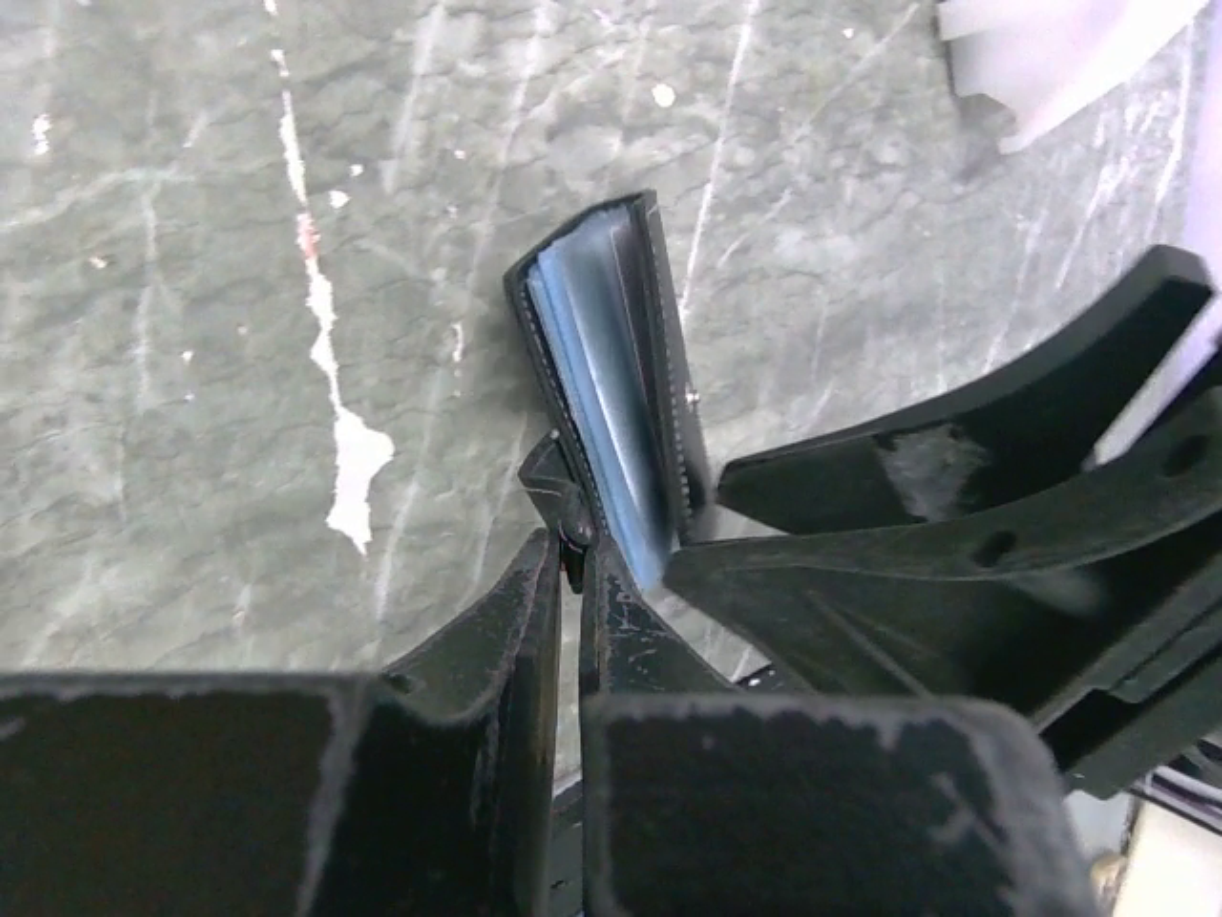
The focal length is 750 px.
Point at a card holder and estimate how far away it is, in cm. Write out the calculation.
Position in the image: (602, 363)
Endpoints: (575, 218), (658, 573)
Apparent size = √((658 - 575)² + (573 - 218)²) = 365 px
Actual size ≈ 9.5 cm
Distance from the camera = focal length × actual size / apparent size = 750 × 9.5 / 365 = 19.5 cm
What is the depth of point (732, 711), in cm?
3.7
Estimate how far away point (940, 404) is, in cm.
18.4
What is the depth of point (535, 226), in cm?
21.8
